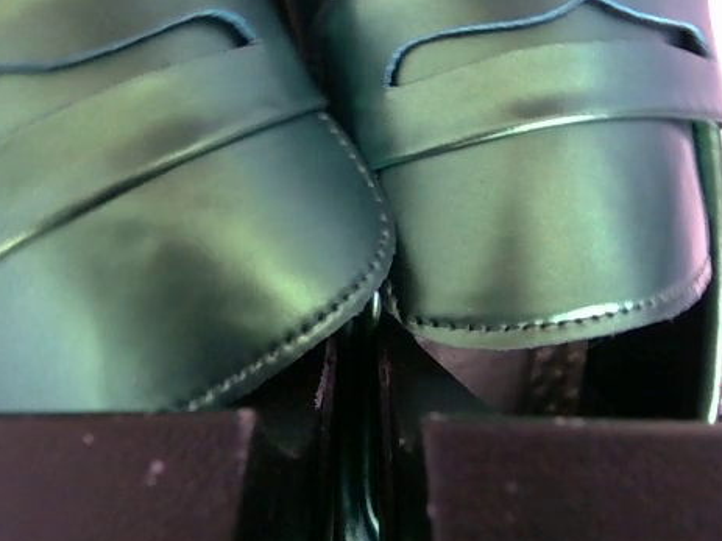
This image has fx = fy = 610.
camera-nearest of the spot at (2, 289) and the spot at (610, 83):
the spot at (2, 289)
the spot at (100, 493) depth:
32 millimeters
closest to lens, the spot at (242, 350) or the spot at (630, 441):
the spot at (630, 441)
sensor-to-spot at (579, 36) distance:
103 millimeters
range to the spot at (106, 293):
81 millimeters
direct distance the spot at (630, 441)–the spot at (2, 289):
77 millimeters
